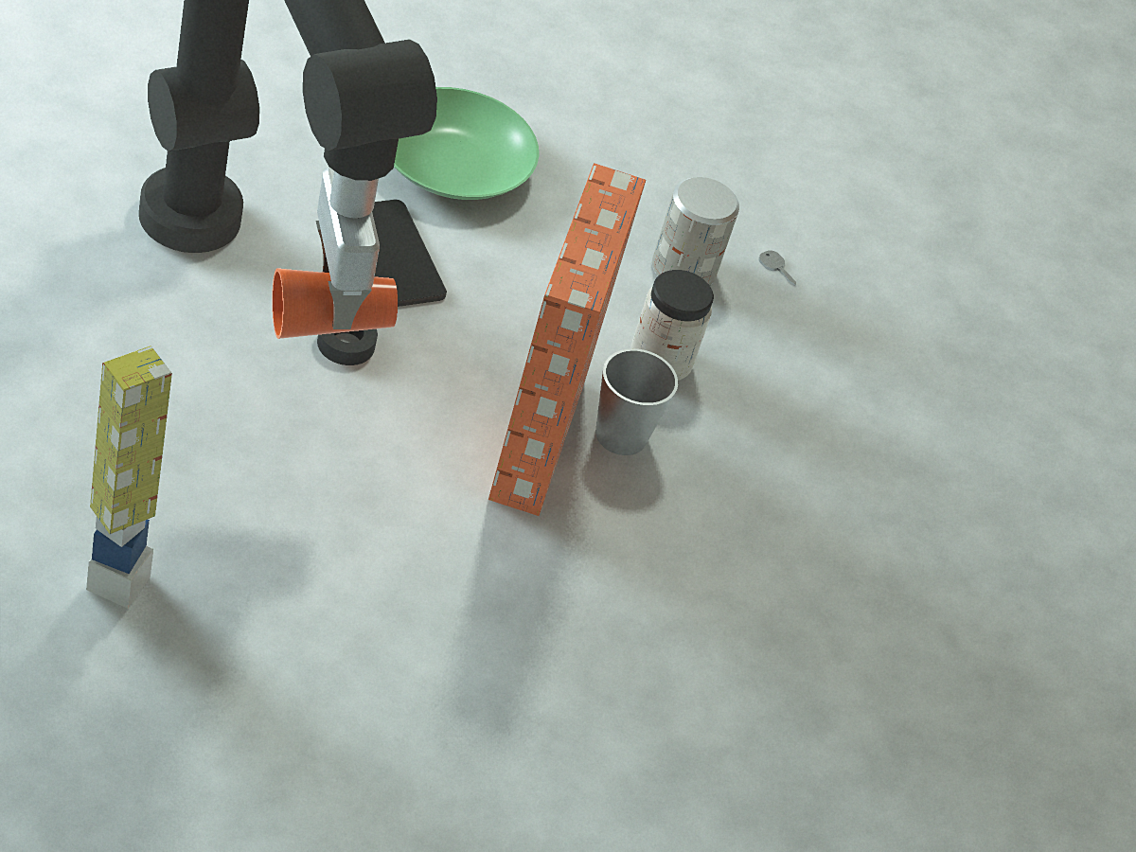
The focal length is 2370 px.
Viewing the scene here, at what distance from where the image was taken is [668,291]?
8.065 feet

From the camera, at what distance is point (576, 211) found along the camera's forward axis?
2.24m

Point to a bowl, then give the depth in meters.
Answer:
(470, 148), 2.705 meters

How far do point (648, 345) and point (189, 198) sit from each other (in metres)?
0.50

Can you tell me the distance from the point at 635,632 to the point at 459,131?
71.6 centimetres

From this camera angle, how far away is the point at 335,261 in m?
2.11

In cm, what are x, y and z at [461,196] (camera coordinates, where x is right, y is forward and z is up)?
(-11.7, 260.0, 25.1)

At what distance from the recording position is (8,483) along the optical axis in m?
2.25

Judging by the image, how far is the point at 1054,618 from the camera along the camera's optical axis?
2408mm

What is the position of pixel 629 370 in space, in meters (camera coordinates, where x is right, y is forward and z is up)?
(0.063, 2.431, 0.057)

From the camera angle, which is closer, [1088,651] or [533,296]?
[1088,651]

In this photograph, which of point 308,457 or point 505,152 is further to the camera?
point 505,152

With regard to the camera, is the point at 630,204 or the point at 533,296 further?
the point at 533,296

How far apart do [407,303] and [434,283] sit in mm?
42

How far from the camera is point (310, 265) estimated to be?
99.66 inches

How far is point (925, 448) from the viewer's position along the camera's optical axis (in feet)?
8.32

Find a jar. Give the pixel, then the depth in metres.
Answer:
[675, 319], 2.454 metres

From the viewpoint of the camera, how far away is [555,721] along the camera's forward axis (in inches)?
86.43

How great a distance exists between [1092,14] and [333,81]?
1.48 meters
